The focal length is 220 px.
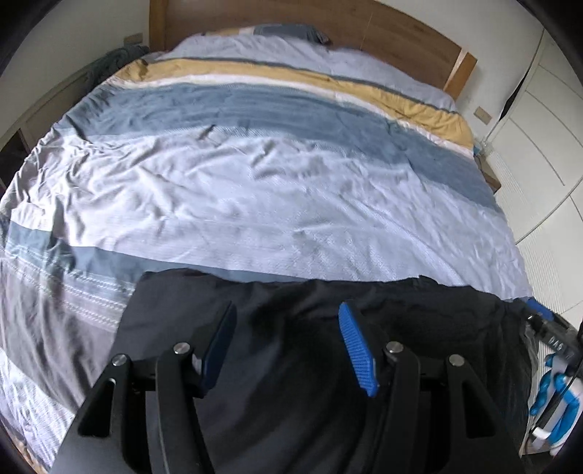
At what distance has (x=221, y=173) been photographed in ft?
1.14

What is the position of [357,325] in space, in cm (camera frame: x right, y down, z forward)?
(3.1, 3.6, 9.3)

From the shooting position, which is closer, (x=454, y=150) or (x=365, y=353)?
(x=365, y=353)

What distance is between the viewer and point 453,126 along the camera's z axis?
0.67 metres

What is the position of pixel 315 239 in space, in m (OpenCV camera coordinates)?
(0.037, -0.008, 0.319)

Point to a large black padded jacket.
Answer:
(364, 321)

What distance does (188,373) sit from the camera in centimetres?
6.4

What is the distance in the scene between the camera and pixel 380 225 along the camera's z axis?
1.181 feet

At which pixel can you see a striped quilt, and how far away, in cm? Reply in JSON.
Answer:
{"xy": [273, 175], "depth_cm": 36.6}

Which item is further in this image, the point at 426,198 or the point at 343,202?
the point at 426,198

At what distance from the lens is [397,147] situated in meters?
0.52

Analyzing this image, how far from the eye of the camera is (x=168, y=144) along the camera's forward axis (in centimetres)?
36.6

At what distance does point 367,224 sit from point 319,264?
0.400 ft

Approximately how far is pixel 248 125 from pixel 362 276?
379 mm

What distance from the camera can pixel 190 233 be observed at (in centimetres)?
28.3

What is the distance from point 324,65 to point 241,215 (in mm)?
777

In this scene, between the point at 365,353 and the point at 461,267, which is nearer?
the point at 365,353

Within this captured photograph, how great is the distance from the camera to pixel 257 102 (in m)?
0.50

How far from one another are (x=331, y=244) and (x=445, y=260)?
0.770 feet

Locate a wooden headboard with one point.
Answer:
(364, 26)
